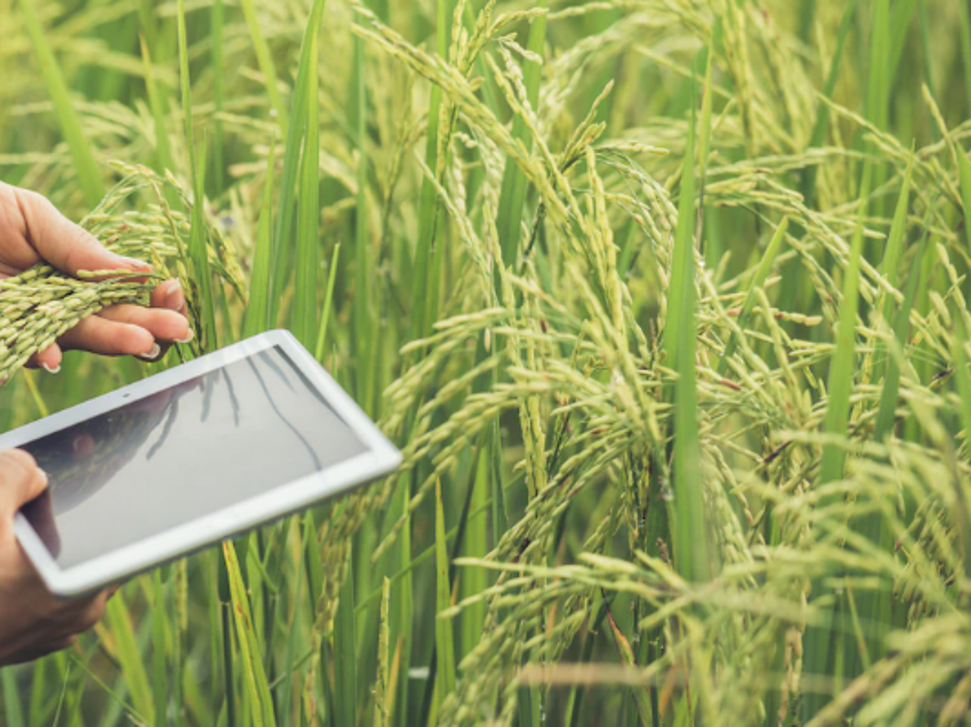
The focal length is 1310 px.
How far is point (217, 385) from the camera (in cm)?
77.2
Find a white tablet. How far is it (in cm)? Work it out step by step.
Pixel: (188, 460)
Endpoints: (17, 518), (356, 405)
Size in the image = √((356 − 17)² + (518 − 405)²) = 357 px
Physical size ≈ 19.7 cm
Distance from the camera = focal length × physical size / size in the image = 1310 × 19.7 / 357 = 72.3 cm
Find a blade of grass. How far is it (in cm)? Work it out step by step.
Pixel: (684, 365)
Endpoints: (687, 576), (705, 48)
Size in the image = √((705 − 687)² + (576 − 48)²) = 528 px
Physical size ≈ 26.6 cm
Distance from the camera = focal length × physical size / size in the image = 1310 × 26.6 / 528 = 66.0 cm
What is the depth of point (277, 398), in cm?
74.9
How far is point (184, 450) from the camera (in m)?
0.74
